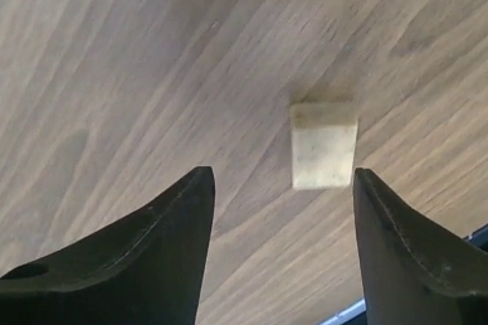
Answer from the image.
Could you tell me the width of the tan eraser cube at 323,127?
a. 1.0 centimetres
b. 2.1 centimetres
b.

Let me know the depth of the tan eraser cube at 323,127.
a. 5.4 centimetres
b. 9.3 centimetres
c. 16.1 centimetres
c.

